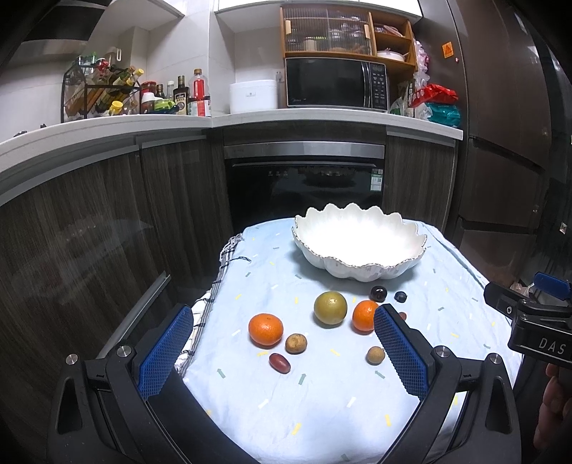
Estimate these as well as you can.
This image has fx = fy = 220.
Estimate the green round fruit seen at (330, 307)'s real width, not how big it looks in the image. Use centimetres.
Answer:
4.6 centimetres
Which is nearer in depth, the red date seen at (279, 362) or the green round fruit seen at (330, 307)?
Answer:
The red date
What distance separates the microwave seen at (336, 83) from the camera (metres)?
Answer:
0.709 metres
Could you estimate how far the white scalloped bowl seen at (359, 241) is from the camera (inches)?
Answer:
19.4 inches
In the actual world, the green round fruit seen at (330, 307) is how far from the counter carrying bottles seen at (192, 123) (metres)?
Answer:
0.597 metres
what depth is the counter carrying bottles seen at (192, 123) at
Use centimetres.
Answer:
52.9 centimetres
